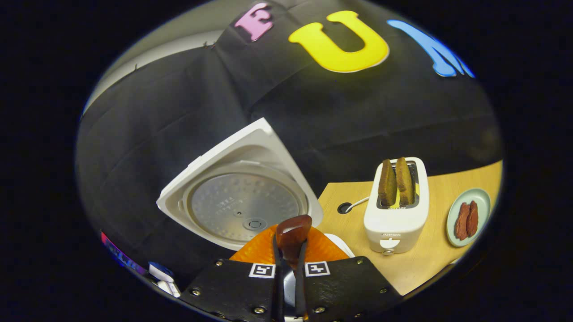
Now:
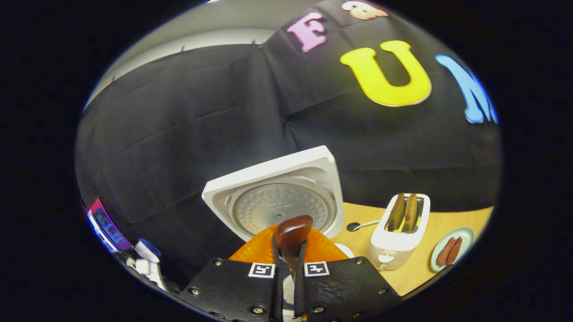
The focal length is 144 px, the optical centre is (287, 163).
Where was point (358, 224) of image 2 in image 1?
[349, 204]
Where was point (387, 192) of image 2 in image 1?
[371, 162]
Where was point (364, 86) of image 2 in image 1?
[318, 58]
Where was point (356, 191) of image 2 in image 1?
[339, 168]
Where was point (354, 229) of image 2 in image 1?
[346, 210]
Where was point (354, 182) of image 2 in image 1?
[334, 159]
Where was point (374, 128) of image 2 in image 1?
[340, 99]
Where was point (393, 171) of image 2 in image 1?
[372, 140]
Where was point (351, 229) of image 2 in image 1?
[343, 211]
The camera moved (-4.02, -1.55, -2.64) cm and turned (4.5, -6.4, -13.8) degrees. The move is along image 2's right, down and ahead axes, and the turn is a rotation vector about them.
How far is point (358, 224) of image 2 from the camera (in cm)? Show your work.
Same point in image 1: (349, 204)
Lens distortion: too large to triangulate
Depth ≈ 43.7 cm
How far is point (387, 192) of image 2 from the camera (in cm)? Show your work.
Same point in image 1: (371, 162)
Lens distortion: too large to triangulate
Depth ≈ 46.2 cm
